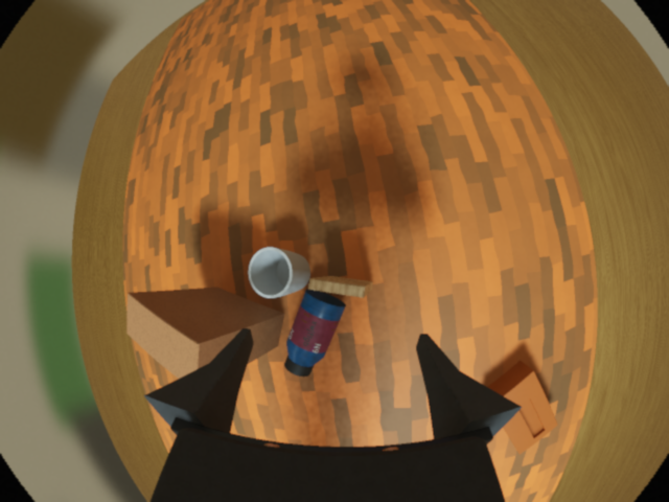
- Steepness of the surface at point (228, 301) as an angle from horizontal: 90 deg
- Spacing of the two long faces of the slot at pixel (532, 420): 1.6 cm
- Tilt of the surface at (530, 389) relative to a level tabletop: 0 deg
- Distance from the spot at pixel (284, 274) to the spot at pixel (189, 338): 13.9 cm
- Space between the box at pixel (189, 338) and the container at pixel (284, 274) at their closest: 2.5 cm
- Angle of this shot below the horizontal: 75 deg
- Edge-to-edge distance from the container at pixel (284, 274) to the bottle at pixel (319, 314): 0.7 cm
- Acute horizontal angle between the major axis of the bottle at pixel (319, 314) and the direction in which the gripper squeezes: 70 deg
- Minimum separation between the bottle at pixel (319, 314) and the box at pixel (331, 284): 1.0 cm
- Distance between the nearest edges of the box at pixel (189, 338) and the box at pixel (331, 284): 6.4 cm
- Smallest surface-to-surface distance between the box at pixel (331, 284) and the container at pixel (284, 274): 2.1 cm
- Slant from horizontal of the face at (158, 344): 0 deg
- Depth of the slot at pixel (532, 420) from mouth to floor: 0.5 cm
